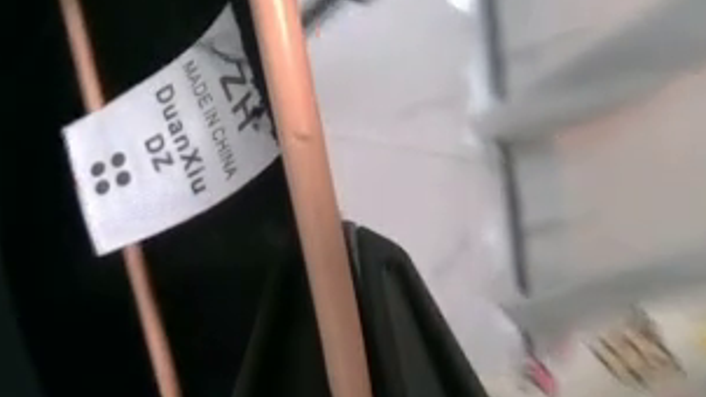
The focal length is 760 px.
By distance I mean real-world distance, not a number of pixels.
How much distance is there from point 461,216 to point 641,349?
1115mm

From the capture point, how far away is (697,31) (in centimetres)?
133.4

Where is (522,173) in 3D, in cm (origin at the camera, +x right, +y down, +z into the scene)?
(34.5, -4.7, 161.4)

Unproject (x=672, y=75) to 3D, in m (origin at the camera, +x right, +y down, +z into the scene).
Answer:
(0.545, -0.207, 1.389)

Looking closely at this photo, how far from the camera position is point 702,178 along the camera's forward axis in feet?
4.359

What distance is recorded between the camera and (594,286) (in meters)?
1.394

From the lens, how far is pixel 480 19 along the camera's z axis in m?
1.719

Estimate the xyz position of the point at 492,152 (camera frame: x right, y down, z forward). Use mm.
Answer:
(284, -91, 1622)

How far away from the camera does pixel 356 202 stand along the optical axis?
1.397m

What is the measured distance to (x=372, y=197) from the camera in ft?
4.691

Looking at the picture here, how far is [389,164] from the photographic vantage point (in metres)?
1.475

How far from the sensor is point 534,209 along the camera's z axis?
5.177 feet

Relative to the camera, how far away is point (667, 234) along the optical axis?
1361 mm
